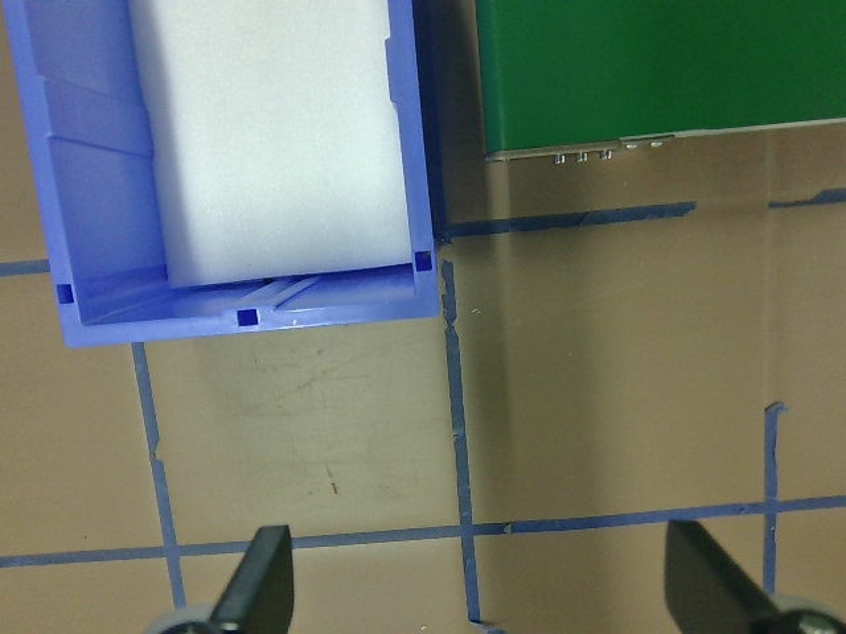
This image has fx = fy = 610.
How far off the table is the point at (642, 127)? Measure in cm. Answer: 7.1
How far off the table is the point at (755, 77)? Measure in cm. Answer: 7.0
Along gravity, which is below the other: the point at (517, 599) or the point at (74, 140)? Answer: point at (517, 599)
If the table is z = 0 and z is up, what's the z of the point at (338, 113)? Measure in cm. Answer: 3.3
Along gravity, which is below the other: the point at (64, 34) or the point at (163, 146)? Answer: point at (163, 146)
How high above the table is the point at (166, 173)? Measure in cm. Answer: 3.6
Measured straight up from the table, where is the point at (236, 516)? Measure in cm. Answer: 0.0
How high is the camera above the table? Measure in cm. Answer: 45.2
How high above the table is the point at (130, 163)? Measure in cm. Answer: 6.4
